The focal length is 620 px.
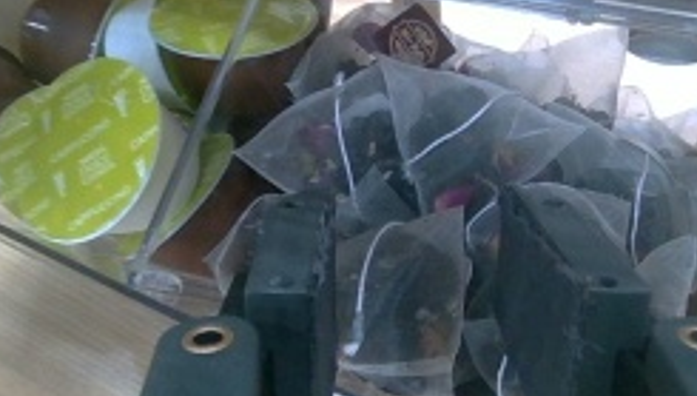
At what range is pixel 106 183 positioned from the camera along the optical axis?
0.539 feet

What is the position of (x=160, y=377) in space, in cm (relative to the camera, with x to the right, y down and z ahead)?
(-1.9, 1.8, 6.3)

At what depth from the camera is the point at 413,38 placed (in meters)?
0.189

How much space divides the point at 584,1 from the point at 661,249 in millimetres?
55

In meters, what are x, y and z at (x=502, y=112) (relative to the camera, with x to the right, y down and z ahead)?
(0.041, -0.022, 0.162)

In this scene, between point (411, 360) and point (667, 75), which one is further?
point (667, 75)

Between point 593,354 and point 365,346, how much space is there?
63 millimetres

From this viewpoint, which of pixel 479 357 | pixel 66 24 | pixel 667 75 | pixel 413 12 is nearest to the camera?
pixel 479 357

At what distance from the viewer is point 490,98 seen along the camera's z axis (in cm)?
16.2

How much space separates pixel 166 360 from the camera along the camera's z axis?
0.066m

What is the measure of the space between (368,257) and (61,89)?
108mm

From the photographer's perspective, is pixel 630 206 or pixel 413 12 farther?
pixel 413 12

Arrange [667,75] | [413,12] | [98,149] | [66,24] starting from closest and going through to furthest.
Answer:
[98,149]
[413,12]
[66,24]
[667,75]

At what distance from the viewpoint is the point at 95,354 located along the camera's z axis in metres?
0.235

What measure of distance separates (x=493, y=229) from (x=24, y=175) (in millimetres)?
133

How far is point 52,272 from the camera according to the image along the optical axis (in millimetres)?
266

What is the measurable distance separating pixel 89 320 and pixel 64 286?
2.4 cm

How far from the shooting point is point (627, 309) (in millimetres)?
72

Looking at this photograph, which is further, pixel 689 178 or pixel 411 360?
pixel 689 178

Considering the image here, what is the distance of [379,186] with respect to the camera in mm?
175

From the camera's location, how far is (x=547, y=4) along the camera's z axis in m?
0.113

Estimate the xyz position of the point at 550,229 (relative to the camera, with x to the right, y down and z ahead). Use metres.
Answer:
(0.029, 0.005, 0.089)

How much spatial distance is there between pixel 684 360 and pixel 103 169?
0.477 feet
